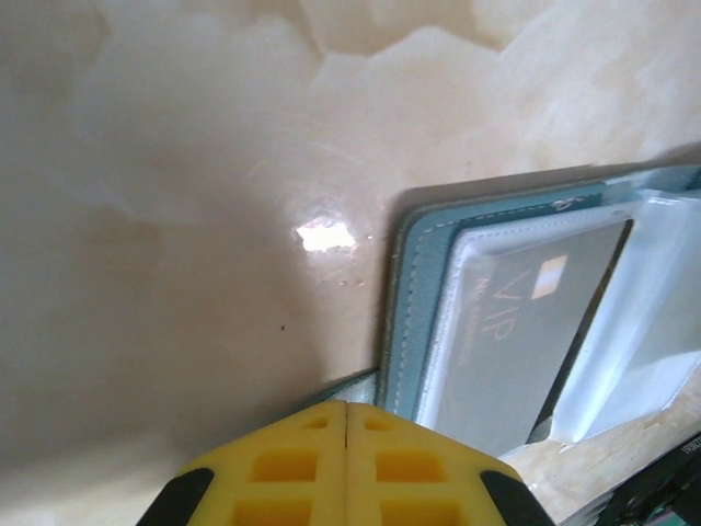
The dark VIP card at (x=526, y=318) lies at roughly 11.2 centimetres from the camera.
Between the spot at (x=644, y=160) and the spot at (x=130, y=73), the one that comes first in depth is the spot at (x=130, y=73).
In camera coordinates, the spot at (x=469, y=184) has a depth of 8.7 centimetres.
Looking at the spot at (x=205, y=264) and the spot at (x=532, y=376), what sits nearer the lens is the spot at (x=205, y=264).
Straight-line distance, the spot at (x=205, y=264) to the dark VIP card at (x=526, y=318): 8.3 centimetres.
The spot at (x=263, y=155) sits 6.4 centimetres from the camera.
